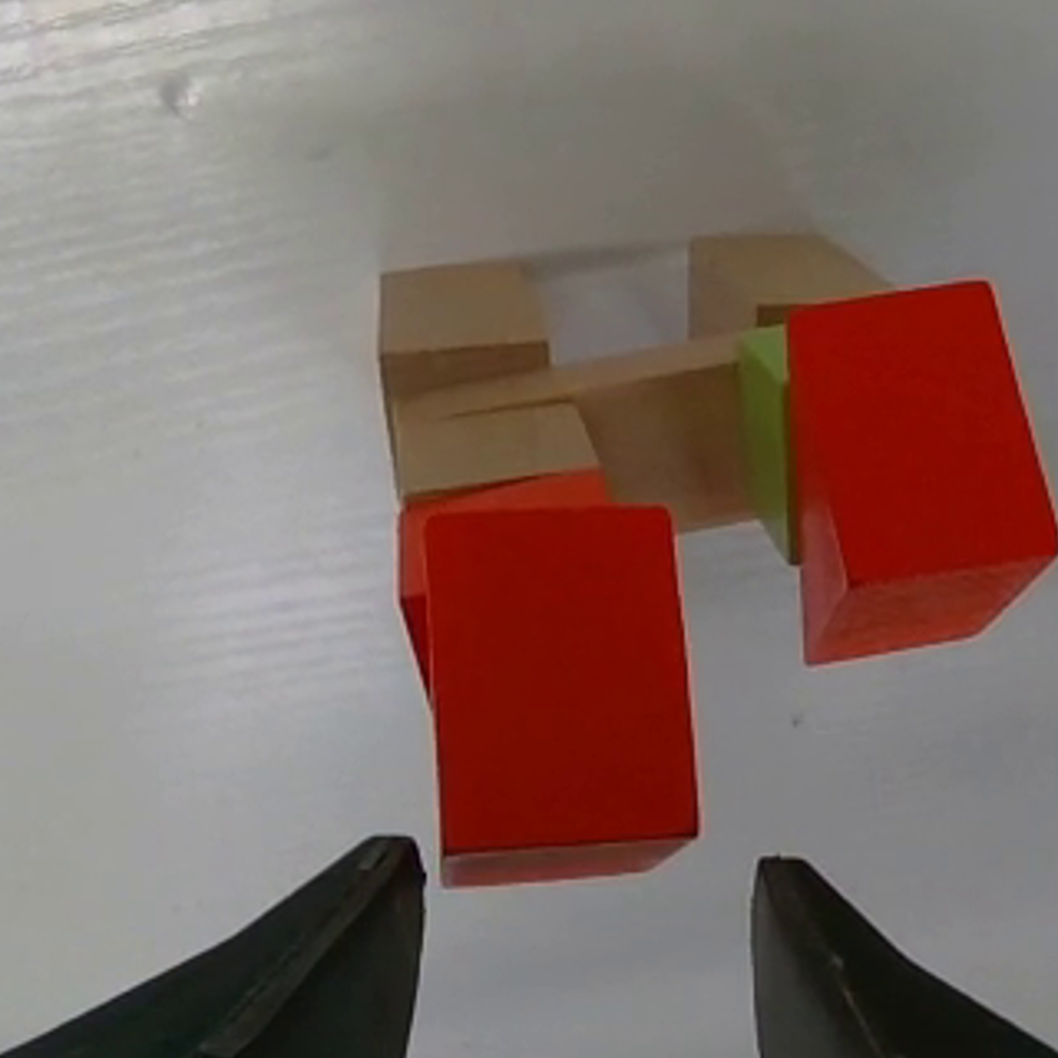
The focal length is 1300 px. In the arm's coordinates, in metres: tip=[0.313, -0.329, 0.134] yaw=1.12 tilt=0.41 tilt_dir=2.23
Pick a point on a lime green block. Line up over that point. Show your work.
Lime green block: pixel (768, 381)
Where the gripper would land: (578, 871)
Offset right in the image ~ 0.031 m
Offset up in the image ~ 0.045 m
Image right, in the arm's axes = (cos(yaw), sin(yaw)) = (cos(1.12), sin(1.12)) = (0.436, 0.900)
Image up, in the arm's axes = (-sin(yaw), cos(yaw)) = (-0.900, 0.436)
Move = offset right * image right + offset up * image up = 0.031 * (0.436, 0.900) + 0.045 * (-0.900, 0.436) = (-0.027, 0.048) m
New position = tip + move = (0.313, -0.329) + (-0.027, 0.048) = (0.286, -0.281) m
Distance to move = sqrt((-0.027)**2 + 0.048**2) = 0.055 m
Lined up before the move (within 0.02 m)? 0.055 >= 0.02, so no
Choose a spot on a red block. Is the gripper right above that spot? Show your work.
Red block: pixel (930, 524)
Where the gripper would land: (578, 871)
Offset right in the image ~ 0.043 m
Offset up in the image ~ 0.036 m
Image right, in the arm's axes = (cos(yaw), sin(yaw)) = (cos(1.12), sin(1.12)) = (0.436, 0.900)
Image up, in the arm's axes = (-sin(yaw), cos(yaw)) = (-0.900, 0.436)
Move = offset right * image right + offset up * image up = 0.043 * (0.436, 0.900) + 0.036 * (-0.900, 0.436) = (-0.014, 0.054) m
New position = tip + move = (0.313, -0.329) + (-0.014, 0.054) = (0.299, -0.275) m
Distance to move = sqrt((-0.014)**2 + 0.054**2) = 0.056 m
Lined up (within 0.02 m)? 0.056 >= 0.02, so no
